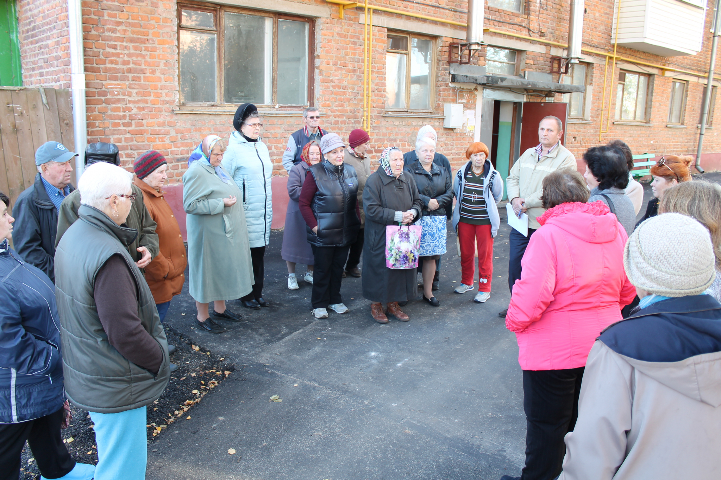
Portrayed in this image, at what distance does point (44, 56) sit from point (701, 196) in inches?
315

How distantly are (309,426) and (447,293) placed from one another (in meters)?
3.20

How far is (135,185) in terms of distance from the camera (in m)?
3.85

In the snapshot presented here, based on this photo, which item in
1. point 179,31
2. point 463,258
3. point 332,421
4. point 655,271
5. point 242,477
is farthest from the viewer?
point 179,31

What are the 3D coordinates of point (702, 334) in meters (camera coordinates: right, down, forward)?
(0.97, 0.27, 1.43)

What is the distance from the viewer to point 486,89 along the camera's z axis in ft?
38.5

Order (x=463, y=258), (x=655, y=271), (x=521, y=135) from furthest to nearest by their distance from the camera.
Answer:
(x=521, y=135), (x=463, y=258), (x=655, y=271)

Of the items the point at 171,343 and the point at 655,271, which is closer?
the point at 655,271

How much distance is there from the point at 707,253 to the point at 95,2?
7.37m

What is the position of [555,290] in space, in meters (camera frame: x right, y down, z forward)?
(0.97, 0.25, 2.52)

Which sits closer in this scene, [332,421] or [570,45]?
[332,421]

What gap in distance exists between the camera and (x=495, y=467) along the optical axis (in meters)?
3.04

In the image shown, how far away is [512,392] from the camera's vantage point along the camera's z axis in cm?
395

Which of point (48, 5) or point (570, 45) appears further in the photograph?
point (570, 45)

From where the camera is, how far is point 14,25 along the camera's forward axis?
7570mm

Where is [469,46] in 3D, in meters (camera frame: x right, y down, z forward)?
(2.33, -4.14, 10.81)

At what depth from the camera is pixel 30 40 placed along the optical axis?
735cm

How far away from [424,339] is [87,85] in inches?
212

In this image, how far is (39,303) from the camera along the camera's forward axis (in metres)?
2.31

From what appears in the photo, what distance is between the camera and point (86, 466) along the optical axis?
110 inches

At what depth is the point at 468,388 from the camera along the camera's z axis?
4.00m

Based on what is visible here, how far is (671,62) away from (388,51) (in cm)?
1278

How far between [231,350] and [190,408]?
933 mm
